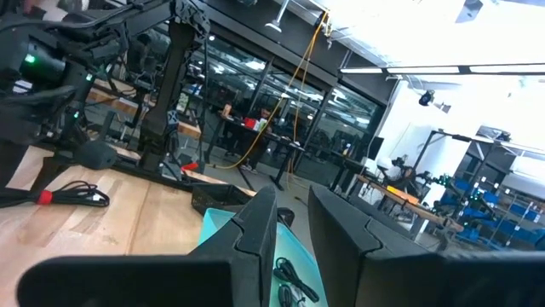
Estimate the camera's range to the spot at pixel (480, 62).
Answer: ~2.77 m
Check which of the spot at pixel (261, 34) and the spot at pixel (435, 47) is farther from the camera.
Answer: the spot at pixel (261, 34)
For this photo, is the spot at pixel (149, 191) or the spot at pixel (339, 41) closer to the camera?
Answer: the spot at pixel (149, 191)
If you measured straight from the spot at pixel (435, 47) to the spot at pixel (339, 41) with a ruler, what would you get?
Answer: ~1.59 m
